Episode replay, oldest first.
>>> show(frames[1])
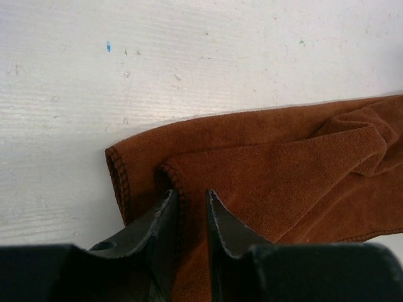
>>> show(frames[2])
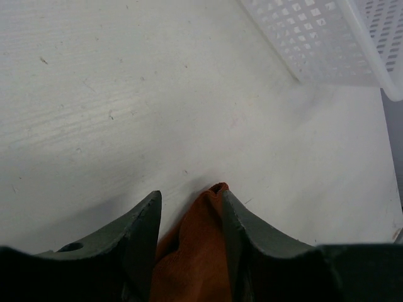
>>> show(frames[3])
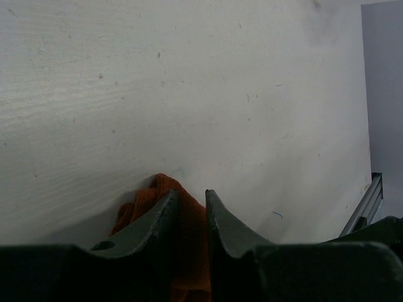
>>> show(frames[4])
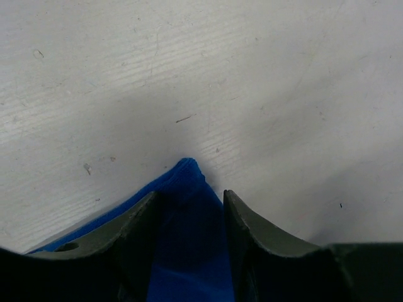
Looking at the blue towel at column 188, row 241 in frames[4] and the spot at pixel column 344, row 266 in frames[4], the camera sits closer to the spot at pixel column 344, row 266 in frames[4].
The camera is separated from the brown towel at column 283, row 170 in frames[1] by 177 mm.
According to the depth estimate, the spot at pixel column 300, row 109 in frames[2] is 314 mm from the camera.
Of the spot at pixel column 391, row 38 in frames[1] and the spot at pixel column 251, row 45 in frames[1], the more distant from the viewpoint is the spot at pixel column 391, row 38 in frames[1].
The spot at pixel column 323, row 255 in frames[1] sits 33 mm from the camera.
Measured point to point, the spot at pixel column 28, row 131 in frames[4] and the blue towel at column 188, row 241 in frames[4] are 113 mm apart.
